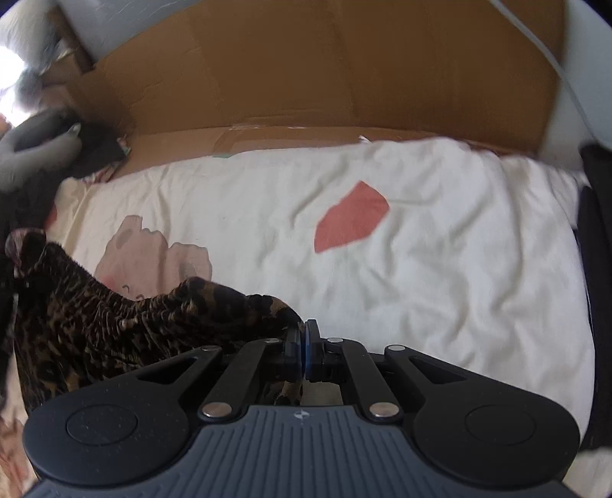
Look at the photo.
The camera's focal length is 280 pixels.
1. Hey, which is nearer the camera, the surface at (285, 14) or the surface at (506, 287)?
The surface at (506, 287) sits closer.
2. Please tell me the depth of the surface at (355, 207) as seen from the camera.
Estimated at 9.9 inches.
3. distance camera the surface at (510, 256)
It's roughly 7.2 inches from the lens.
4. Camera-to-surface at (422, 306) range?
About 7.6 inches from the camera.
5. Of the two, the surface at (452, 236) and the surface at (489, 137), which one is farther back?
The more distant is the surface at (489, 137).
